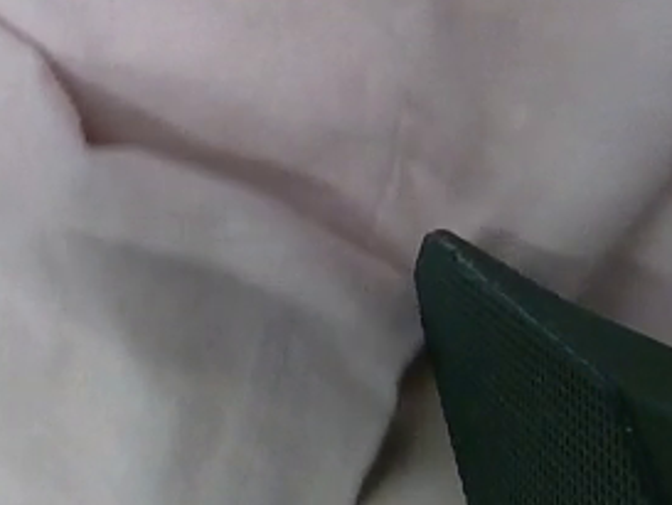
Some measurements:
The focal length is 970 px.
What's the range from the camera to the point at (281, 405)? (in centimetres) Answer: Approximately 17.4 cm.
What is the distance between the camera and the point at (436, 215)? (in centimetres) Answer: It's 16.7 cm away.
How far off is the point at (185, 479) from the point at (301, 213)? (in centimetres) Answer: Roughly 5.3 cm.
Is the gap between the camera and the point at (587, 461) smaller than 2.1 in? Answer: Nope
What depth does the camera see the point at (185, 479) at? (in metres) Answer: Close to 0.181 m.
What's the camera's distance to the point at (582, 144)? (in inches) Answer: Roughly 6.1 in from the viewpoint.
